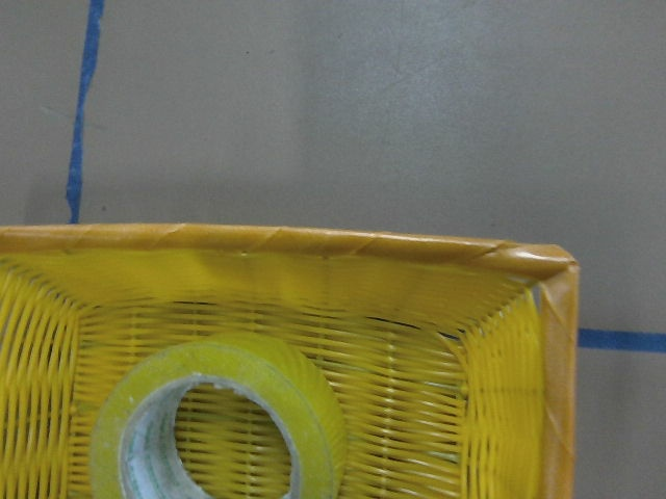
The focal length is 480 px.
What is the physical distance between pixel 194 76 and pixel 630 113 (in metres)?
0.251

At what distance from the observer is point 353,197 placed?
275mm

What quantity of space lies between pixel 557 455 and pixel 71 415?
0.246m

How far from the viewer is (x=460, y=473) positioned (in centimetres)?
24.1

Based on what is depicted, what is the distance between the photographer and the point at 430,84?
10.87 inches

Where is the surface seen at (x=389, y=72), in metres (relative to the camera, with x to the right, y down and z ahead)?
(0.032, -0.102, 0.279)

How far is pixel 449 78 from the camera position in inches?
10.84

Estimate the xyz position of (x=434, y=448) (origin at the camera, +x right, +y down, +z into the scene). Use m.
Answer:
(0.051, 0.103, 0.247)

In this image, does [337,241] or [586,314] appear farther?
[586,314]

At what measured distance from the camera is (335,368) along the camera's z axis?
0.260 m

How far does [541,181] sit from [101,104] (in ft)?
0.872

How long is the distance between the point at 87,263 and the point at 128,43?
15.4 cm

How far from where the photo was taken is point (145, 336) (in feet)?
0.879

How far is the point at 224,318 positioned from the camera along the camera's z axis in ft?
0.868

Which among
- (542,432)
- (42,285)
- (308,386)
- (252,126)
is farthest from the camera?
(252,126)

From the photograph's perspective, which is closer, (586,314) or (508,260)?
(508,260)

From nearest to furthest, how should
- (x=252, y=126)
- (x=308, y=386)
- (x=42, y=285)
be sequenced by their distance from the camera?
(x=308, y=386) < (x=42, y=285) < (x=252, y=126)

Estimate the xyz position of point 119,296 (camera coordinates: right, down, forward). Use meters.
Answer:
(-0.116, 0.026, 0.260)

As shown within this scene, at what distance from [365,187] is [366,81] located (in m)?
0.063

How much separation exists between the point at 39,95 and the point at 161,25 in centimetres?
9.0

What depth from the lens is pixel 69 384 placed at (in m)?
0.265

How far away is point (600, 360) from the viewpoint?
0.253m

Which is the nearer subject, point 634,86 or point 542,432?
point 542,432
